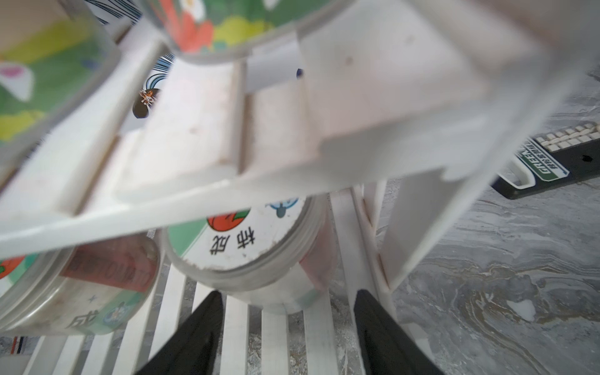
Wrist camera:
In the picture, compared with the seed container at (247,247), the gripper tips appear lower.
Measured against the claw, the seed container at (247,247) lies left.
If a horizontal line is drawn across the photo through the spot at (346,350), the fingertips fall above it.
